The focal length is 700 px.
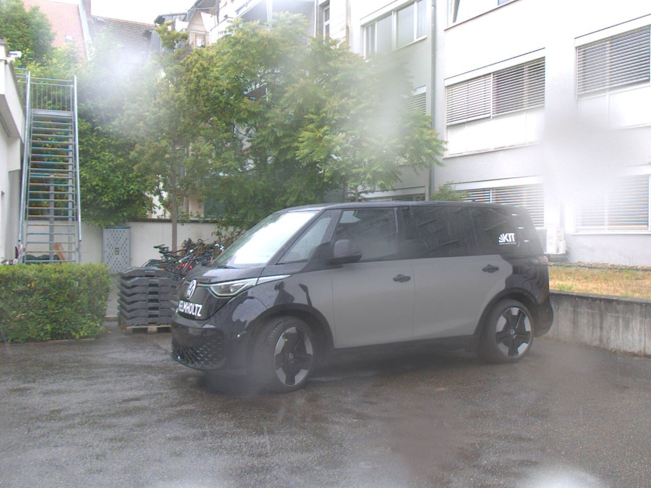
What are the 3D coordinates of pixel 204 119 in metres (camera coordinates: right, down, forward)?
(-3.43, -3.38, 20.04)

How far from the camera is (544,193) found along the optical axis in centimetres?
1758

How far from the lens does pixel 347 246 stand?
7336 millimetres

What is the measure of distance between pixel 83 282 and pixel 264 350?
4.53 metres

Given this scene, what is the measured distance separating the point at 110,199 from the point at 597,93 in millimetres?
14524

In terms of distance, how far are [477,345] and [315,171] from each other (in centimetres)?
1246

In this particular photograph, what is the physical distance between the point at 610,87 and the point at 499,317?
981 cm

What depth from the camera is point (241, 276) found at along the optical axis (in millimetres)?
6924

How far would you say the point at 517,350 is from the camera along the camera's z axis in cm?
848

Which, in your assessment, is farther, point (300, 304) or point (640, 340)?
point (640, 340)

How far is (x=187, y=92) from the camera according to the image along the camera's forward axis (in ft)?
64.1

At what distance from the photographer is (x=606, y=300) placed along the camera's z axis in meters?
9.20

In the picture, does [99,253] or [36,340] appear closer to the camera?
[36,340]

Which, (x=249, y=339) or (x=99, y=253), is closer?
(x=249, y=339)

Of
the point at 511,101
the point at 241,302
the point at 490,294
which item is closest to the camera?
the point at 241,302

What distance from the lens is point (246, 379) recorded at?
7472mm

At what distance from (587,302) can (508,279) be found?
5.93 ft

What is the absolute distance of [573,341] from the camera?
967 centimetres

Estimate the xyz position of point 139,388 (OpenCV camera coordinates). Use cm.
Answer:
(-188, 140, 722)

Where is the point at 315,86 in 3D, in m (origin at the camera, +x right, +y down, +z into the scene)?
(-0.30, -4.33, 20.25)

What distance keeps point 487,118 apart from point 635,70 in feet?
16.5

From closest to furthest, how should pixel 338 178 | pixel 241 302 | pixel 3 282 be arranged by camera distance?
pixel 241 302, pixel 3 282, pixel 338 178

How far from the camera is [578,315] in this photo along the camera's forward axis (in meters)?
9.64
